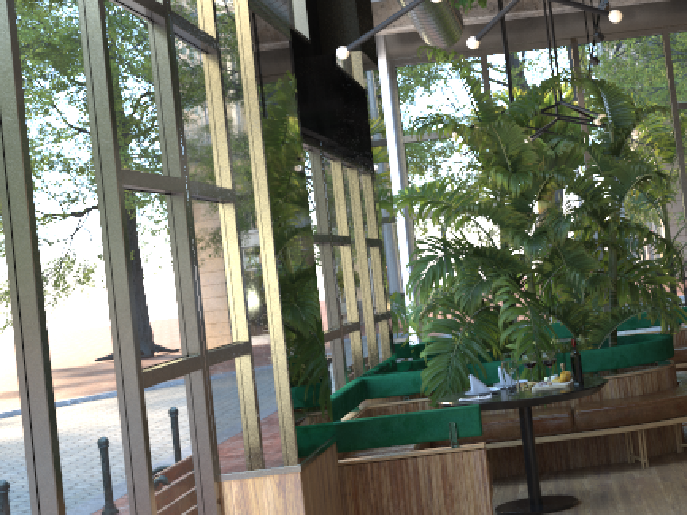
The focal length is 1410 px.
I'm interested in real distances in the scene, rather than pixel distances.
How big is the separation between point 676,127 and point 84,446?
1033cm

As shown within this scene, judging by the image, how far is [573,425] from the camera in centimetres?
982

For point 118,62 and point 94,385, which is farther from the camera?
point 118,62

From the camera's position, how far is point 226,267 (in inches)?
264

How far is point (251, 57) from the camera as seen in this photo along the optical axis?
667cm

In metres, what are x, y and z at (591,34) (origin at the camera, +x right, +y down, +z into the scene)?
(2.57, -2.34, 14.44)

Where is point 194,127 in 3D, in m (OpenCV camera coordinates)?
(-0.69, -0.61, 6.71)

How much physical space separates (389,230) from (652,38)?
4871mm

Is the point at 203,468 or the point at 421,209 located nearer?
the point at 203,468

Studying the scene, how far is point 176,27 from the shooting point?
265 inches

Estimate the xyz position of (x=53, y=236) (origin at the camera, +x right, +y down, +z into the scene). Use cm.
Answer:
(-100, -8, 511)

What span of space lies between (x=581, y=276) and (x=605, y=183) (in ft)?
3.44

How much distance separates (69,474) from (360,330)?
5.71m

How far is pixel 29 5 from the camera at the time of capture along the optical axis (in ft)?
16.8

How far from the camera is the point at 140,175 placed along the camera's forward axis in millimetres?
6011

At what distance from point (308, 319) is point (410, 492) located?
1112 mm

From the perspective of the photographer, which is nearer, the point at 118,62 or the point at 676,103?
the point at 118,62

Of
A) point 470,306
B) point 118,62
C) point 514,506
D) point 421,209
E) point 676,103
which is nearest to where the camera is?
point 118,62

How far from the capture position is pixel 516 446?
10362 millimetres

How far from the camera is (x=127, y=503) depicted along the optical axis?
560cm

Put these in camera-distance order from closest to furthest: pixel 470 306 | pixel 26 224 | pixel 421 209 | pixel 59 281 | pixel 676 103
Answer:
pixel 26 224 → pixel 59 281 → pixel 470 306 → pixel 421 209 → pixel 676 103

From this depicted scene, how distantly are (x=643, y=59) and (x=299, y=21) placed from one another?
18.4 feet

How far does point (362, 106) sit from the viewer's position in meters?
10.6
